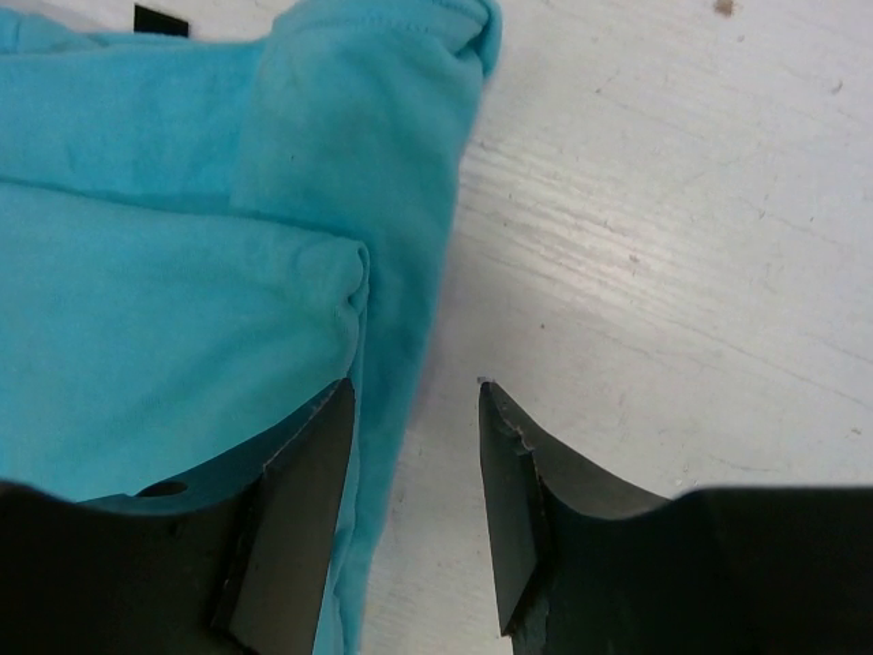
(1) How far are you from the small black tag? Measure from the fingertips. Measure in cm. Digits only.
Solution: 15.2
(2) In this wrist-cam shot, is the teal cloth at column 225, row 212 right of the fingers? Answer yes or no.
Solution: no
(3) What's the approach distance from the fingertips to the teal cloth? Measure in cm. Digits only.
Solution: 5.7
